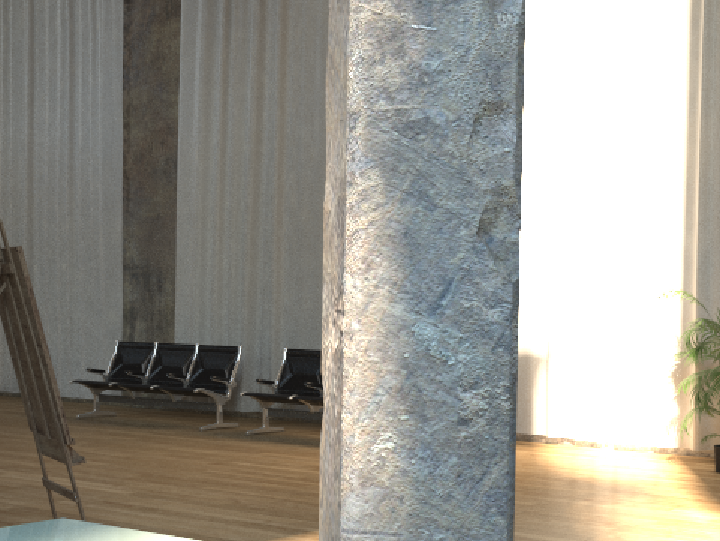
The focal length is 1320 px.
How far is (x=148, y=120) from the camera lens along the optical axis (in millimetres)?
15479

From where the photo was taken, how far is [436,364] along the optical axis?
7.85ft

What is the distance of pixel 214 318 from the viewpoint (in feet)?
47.6

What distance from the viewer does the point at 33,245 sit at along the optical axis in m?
16.4

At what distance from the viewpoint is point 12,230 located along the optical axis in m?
16.5

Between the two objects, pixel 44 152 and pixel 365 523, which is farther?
pixel 44 152

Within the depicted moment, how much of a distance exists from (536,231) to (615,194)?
32.1 inches

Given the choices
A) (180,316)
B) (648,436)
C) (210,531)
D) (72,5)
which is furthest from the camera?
(72,5)

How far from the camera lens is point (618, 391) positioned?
462 inches

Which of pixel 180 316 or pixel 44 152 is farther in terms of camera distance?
pixel 44 152

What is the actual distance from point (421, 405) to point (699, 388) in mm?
8654

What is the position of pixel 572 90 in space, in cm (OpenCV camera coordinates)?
(193, -162, 1219)

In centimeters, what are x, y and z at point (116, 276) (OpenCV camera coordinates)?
(-290, 7, 1555)

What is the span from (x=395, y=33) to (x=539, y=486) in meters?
7.40

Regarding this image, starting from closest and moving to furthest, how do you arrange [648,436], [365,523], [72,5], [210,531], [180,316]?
[365,523] → [210,531] → [648,436] → [180,316] → [72,5]

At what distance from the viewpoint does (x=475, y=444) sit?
2.40m

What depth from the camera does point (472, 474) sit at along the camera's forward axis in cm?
240

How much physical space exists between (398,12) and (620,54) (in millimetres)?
9923

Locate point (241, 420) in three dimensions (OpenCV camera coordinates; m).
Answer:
(-1.28, 1.62, 14.10)

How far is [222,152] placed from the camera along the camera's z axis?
47.7ft

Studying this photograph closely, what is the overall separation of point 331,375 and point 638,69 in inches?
385

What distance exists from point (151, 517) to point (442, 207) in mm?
5718

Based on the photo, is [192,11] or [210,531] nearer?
[210,531]
